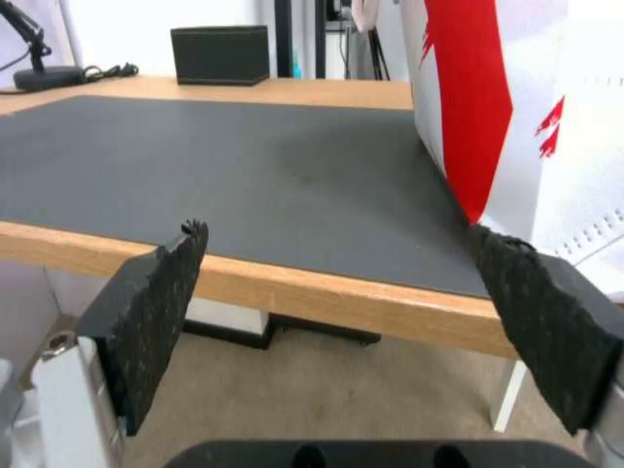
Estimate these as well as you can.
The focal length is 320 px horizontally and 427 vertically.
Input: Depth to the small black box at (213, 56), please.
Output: 74.2 centimeters.
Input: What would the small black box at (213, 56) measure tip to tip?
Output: 22.5 centimeters.
